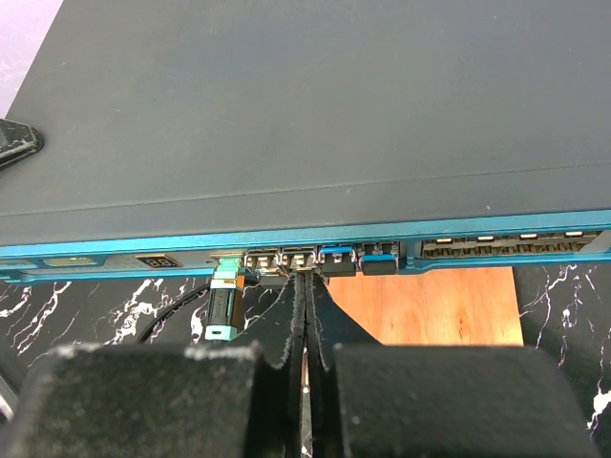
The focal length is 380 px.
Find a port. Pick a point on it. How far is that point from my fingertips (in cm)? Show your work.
Where the fingertips would meet: pixel (304, 281), depth ≈ 14.9 cm
Port: pixel (558, 242), depth ≈ 13.2 cm
Ahead = object depth - fingertip depth = 13.2 - 14.9 = -1.7 cm
Right of the fingertips ≈ 9.1 cm
Down from the fingertips ≈ -1.6 cm
Straight-line distance = √(ahead² + right² + down²) = √((-1.7)² + 9.1² + (-1.6)²) = 9.4 cm
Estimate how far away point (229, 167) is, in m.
0.152
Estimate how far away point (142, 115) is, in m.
0.177
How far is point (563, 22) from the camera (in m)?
0.143
